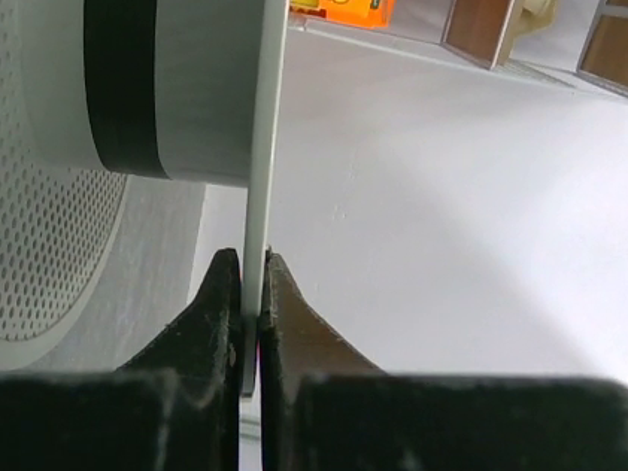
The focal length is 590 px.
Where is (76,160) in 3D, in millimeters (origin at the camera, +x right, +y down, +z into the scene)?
(-66, -21, 156)

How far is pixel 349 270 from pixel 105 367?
0.498 metres

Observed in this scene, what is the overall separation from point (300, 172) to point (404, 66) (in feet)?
0.614

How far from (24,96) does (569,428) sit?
145 millimetres

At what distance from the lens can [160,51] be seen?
0.130 m

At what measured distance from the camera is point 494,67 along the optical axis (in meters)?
0.509

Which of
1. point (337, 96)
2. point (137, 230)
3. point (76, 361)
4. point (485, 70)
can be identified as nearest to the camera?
point (76, 361)

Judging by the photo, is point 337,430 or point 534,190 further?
point 534,190

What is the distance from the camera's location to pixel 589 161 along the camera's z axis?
2.555 ft

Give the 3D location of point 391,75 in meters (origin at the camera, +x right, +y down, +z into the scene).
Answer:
(0.096, -0.200, 0.727)

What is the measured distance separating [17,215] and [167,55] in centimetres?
6.0

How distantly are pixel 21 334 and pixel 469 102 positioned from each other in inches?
26.62

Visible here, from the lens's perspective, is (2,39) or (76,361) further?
(76,361)

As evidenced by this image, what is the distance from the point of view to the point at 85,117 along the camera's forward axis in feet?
0.463

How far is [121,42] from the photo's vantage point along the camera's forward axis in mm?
130

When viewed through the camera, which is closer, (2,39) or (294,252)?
(2,39)

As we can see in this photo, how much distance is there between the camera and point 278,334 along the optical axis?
9.4cm

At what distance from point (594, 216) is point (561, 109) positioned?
155 mm

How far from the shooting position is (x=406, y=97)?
0.738 meters

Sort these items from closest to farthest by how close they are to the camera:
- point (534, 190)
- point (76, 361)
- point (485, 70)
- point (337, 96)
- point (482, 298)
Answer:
point (76, 361) < point (485, 70) < point (337, 96) < point (534, 190) < point (482, 298)

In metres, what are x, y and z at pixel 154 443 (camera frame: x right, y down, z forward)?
(-0.009, 0.012, 0.033)

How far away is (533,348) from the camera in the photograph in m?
0.875

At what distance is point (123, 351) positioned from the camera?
1.323 ft
